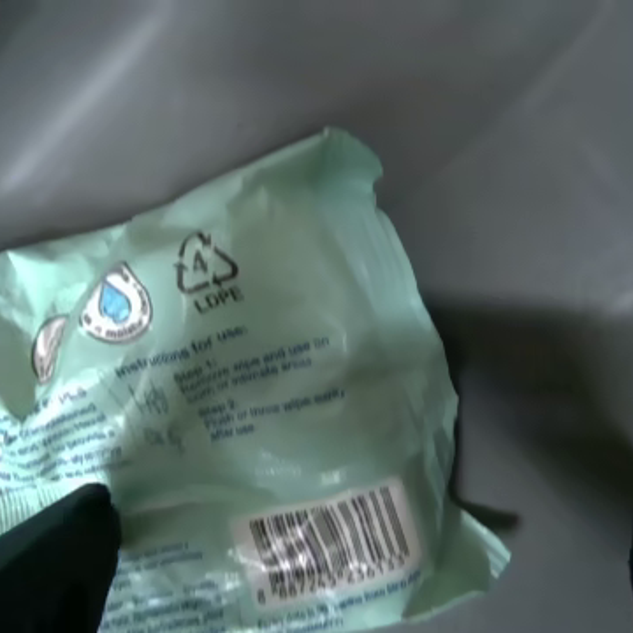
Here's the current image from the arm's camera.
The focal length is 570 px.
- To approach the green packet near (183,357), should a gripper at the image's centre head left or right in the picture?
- Left
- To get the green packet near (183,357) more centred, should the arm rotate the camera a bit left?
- Yes
